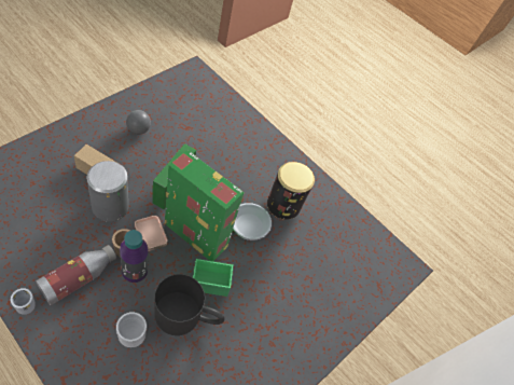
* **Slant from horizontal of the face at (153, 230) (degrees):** 1
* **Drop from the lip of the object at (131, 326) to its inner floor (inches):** 1.4
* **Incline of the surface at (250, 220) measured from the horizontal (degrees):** 1
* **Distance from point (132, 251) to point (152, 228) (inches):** 6.2
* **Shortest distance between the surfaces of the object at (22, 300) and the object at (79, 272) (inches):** 0.6
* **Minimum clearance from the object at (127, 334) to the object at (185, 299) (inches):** 0.8
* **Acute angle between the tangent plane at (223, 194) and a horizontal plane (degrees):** 0
